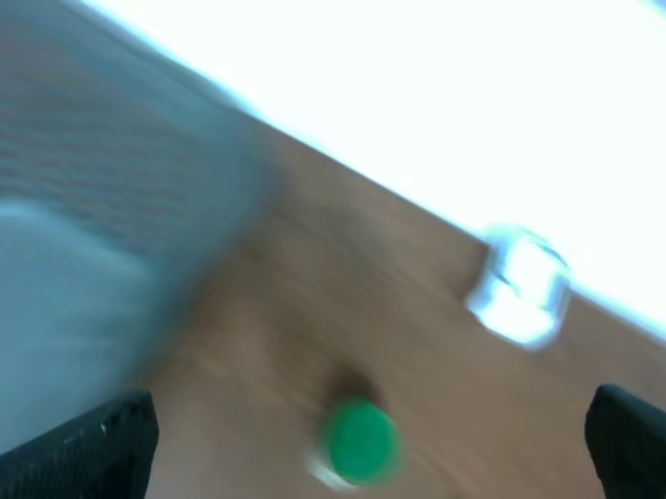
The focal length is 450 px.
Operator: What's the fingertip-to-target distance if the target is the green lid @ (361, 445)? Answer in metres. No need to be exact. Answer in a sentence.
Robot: That's about 0.34 m.
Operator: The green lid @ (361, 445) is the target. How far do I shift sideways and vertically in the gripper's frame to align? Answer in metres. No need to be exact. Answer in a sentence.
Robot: It's 0.01 m left and 0.26 m down.
